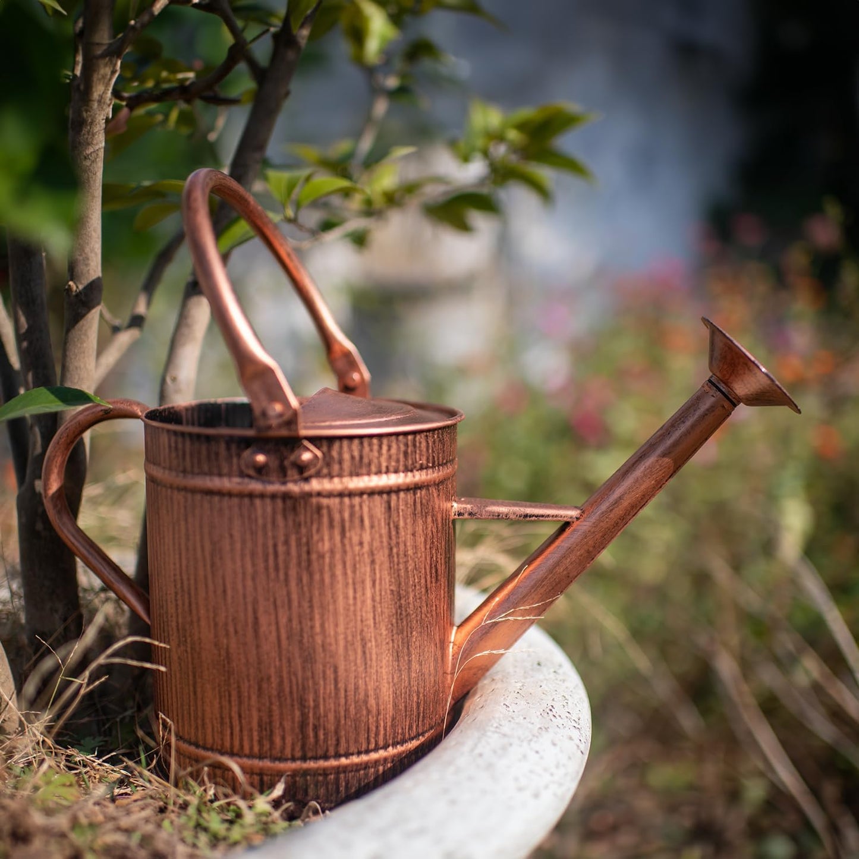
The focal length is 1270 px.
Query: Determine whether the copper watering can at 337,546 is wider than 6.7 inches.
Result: Yes.
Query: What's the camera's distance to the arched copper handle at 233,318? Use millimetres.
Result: Approximately 606 millimetres.
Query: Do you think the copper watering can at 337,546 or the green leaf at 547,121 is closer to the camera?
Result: I'd say the copper watering can.
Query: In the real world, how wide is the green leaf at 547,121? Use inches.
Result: 1.0 inches
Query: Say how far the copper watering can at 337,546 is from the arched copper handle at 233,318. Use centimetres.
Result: Just about 12.6 centimetres.
